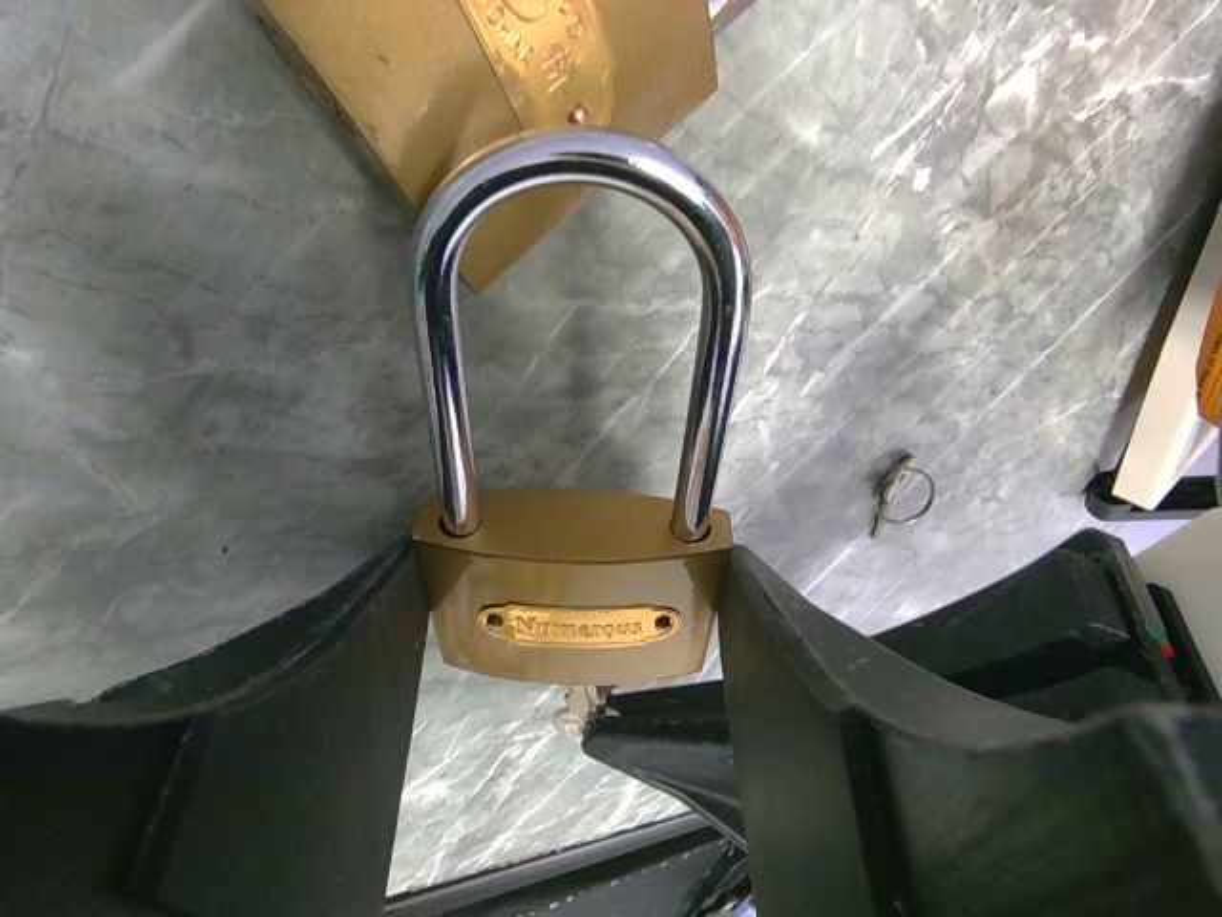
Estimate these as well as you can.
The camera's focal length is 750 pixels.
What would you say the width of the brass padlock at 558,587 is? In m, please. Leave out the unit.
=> 0.047
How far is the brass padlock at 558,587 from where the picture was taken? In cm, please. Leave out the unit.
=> 13.6
